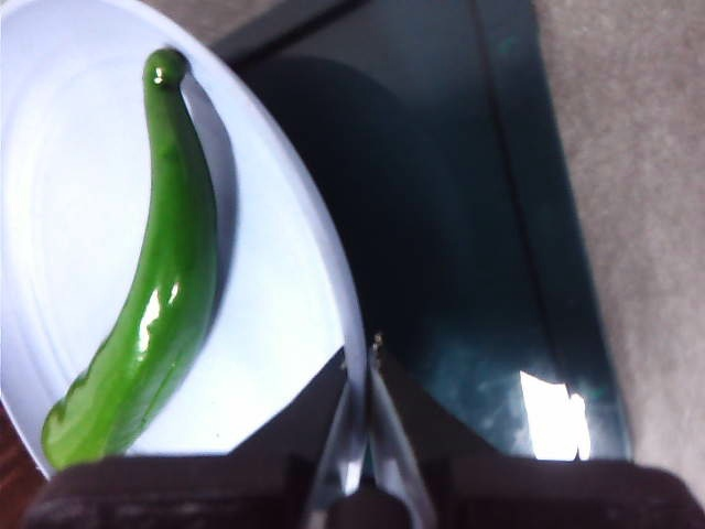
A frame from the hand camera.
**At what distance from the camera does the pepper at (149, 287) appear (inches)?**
5.6 inches

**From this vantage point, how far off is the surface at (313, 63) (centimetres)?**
15.1 centimetres

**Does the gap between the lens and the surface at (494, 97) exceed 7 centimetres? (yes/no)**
yes

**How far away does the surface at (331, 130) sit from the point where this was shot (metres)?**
0.152 metres

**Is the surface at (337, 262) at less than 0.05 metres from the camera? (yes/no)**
no

